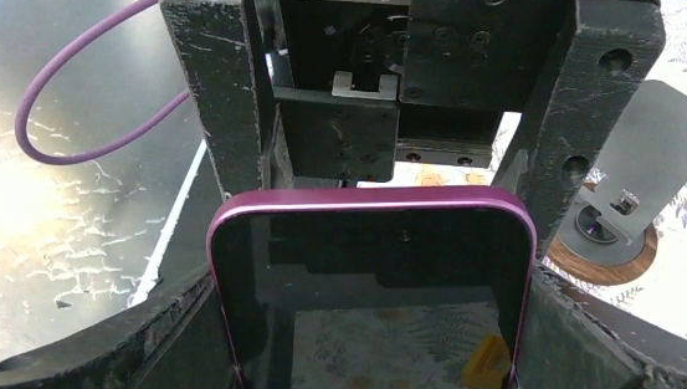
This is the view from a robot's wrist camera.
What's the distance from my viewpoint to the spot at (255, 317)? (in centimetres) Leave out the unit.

12.4

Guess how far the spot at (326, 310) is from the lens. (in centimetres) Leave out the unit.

12.2

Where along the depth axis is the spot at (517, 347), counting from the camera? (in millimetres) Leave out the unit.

127

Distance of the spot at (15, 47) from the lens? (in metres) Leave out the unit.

0.589

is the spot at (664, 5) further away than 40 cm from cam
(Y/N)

Y

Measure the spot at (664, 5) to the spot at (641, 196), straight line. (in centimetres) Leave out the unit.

37.8

